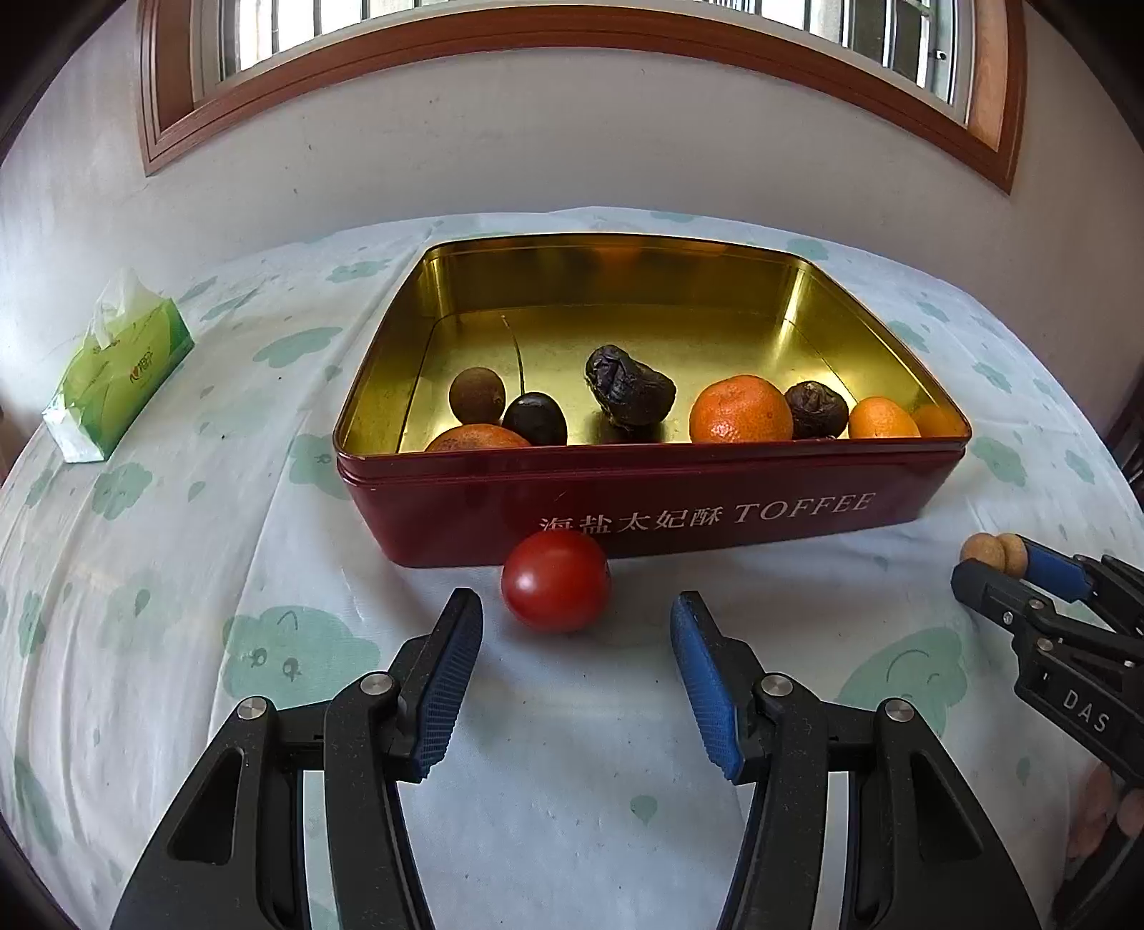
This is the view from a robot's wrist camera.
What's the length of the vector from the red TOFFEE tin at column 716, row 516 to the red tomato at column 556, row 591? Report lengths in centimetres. 5.6cm
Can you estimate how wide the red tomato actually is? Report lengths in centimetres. 3.0cm
